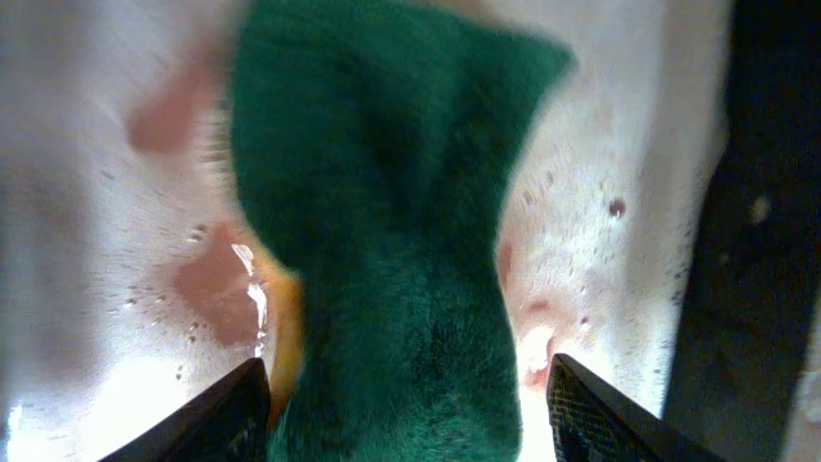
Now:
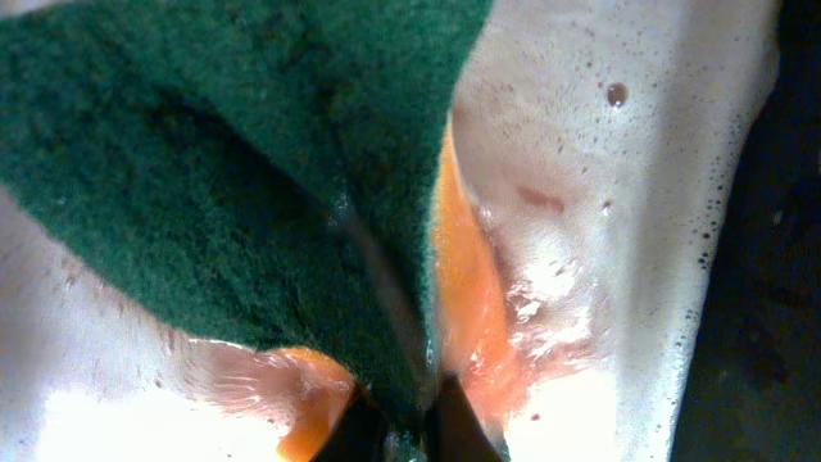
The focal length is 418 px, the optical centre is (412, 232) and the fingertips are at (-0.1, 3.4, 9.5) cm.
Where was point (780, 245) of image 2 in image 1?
[730, 278]
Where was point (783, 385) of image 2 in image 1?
[735, 400]
